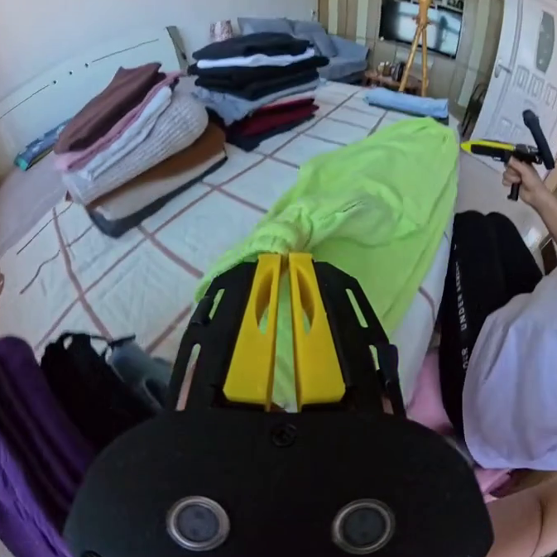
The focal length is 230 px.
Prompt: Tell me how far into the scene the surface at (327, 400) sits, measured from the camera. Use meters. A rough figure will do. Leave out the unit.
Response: 0.06

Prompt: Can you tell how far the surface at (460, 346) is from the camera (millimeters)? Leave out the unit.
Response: 478

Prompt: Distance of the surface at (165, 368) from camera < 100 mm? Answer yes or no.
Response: no

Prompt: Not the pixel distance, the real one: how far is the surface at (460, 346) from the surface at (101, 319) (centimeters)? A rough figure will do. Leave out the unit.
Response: 85

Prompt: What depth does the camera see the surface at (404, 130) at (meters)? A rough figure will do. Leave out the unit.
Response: 0.77

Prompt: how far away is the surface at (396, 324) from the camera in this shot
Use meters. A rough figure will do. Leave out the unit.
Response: 0.40

